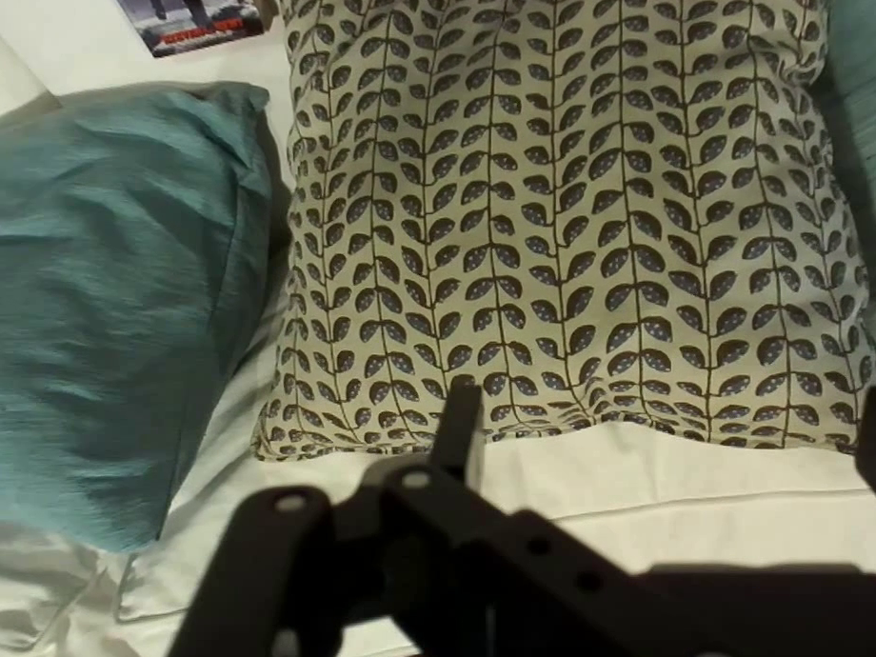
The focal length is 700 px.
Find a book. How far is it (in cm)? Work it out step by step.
Position in the image: (186, 22)
Edges: (132, 24), (263, 24)
Size in pixels = 263 − 132 = 131 px
Actual size ≈ 10.8 cm
Distance = focal length × actual size ÷ size in pixels = 700 × 10.8 ÷ 131 = 57.7 cm
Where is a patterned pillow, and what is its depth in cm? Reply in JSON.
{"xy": [575, 241], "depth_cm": 41.8}
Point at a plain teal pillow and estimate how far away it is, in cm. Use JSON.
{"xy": [97, 203], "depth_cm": 58.8}
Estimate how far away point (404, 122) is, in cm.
47.3
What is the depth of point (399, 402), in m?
0.47
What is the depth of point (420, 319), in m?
0.46
